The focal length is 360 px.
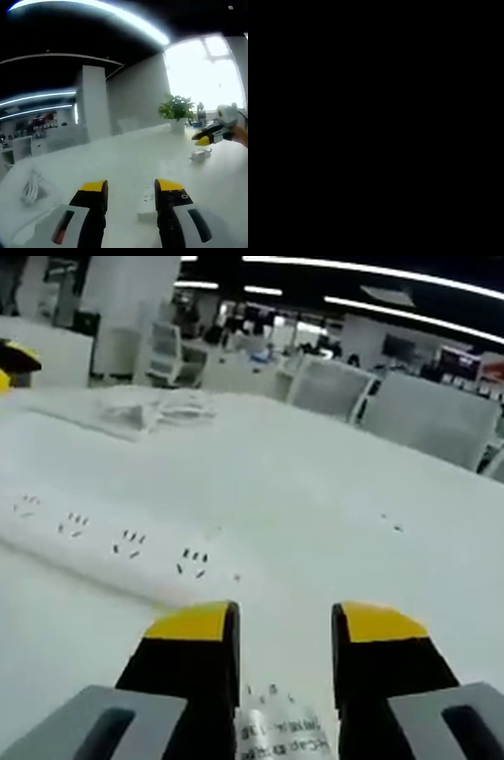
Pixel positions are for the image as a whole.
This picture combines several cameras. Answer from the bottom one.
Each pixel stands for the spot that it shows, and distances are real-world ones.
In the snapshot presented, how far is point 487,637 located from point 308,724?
8.00 inches

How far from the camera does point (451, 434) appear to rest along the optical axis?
0.935 meters

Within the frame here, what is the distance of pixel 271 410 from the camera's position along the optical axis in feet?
3.159

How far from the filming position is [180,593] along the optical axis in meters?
0.224

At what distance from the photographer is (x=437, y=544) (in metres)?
0.393

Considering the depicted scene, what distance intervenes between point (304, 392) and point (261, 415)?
1057 millimetres

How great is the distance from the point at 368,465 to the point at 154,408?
15.57 inches

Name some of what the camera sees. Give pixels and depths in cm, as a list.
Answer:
- small white labelled charger [276,743]: 12.0 cm
- long white power strip [92,536]: 23.3 cm

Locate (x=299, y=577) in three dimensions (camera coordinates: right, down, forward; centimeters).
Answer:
(3.7, 5.7, 29.0)

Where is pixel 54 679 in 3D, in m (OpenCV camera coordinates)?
(-0.102, 0.091, 0.153)

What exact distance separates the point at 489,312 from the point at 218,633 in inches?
187.79

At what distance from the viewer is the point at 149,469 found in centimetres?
42.1

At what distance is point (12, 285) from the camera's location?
363.9 cm

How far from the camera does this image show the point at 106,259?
12.421 ft

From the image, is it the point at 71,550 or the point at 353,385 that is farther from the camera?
the point at 353,385

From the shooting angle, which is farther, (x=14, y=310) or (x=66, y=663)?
(x=14, y=310)

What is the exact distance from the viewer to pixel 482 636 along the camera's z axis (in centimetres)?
24.4

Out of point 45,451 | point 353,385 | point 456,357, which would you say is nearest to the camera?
point 45,451
